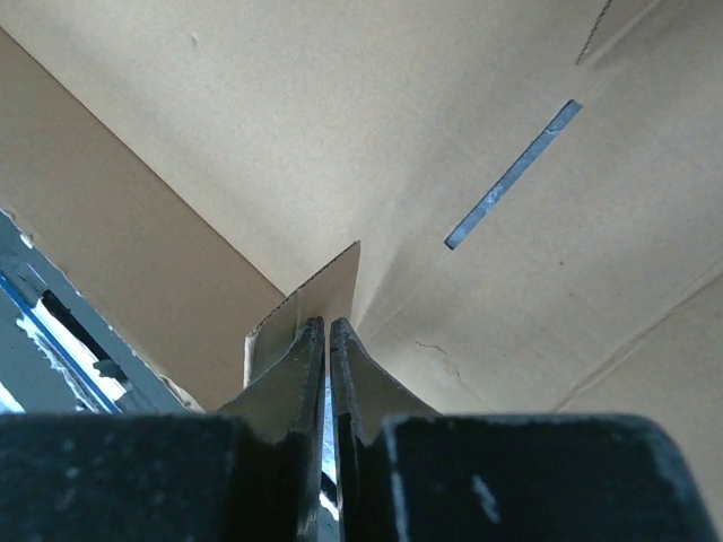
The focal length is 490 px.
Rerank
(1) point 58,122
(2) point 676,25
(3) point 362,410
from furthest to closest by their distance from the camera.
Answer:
(1) point 58,122 → (2) point 676,25 → (3) point 362,410

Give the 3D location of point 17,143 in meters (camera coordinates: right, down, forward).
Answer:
(-0.139, -0.051, 0.187)

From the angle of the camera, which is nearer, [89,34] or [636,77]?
[636,77]

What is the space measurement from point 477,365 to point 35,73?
23.1cm

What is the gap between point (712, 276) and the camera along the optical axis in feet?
0.494

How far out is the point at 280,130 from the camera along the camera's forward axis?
7.28 inches

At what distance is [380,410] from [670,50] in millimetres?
136

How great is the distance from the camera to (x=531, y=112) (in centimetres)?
15.7

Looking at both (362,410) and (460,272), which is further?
(460,272)

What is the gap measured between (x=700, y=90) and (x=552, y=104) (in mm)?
38

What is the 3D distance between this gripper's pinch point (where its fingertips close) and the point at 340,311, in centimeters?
2.0

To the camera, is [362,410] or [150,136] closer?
[362,410]

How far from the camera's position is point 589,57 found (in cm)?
14.9

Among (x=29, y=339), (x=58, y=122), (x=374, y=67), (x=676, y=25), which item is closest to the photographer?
(x=676, y=25)

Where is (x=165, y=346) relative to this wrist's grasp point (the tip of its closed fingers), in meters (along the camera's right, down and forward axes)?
(-0.057, 0.009, 0.014)

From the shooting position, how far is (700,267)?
5.95 inches

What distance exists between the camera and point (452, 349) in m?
0.180

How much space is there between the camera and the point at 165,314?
0.170 meters

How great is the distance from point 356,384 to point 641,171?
11.5 centimetres

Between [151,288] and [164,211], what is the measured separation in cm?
4.0

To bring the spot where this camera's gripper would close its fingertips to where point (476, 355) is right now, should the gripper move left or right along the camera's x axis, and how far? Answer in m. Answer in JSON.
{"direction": "right", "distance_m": 0.052}

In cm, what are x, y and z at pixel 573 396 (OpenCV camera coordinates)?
(7.2, 4.3, 17.0)

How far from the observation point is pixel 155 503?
29 millimetres

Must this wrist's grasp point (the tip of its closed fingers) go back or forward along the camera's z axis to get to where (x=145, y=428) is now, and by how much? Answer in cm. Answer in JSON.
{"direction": "back", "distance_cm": 11.7}

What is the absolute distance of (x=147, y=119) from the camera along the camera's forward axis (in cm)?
20.4

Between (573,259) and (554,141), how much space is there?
0.124 ft

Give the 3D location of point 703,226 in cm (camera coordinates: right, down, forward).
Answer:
(10.0, -1.3, 14.9)
